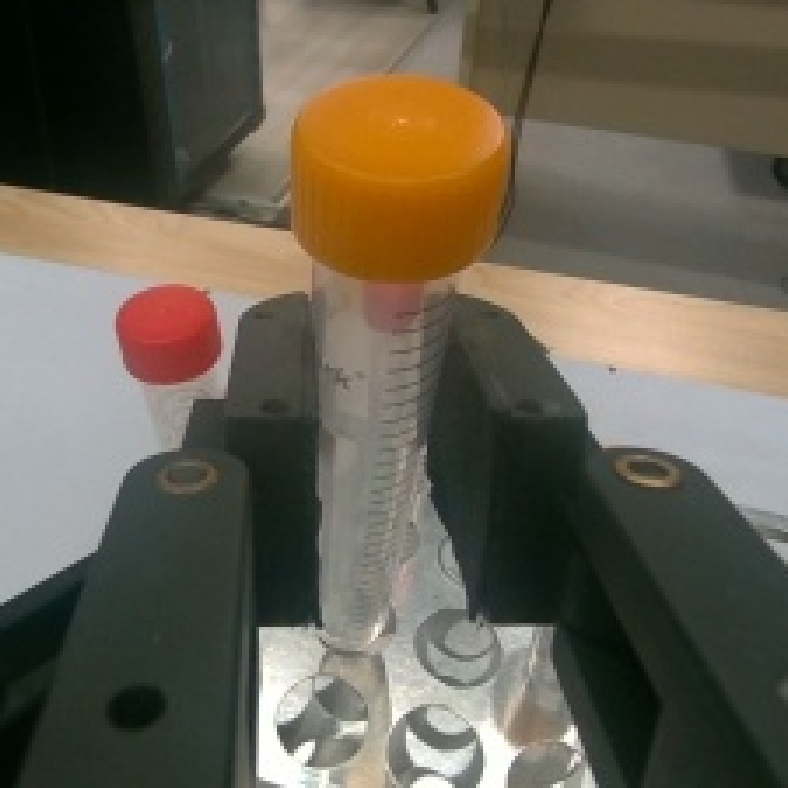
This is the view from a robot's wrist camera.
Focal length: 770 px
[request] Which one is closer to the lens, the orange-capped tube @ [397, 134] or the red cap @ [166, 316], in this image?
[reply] orange-capped tube
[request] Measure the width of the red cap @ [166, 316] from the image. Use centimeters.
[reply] 2.0
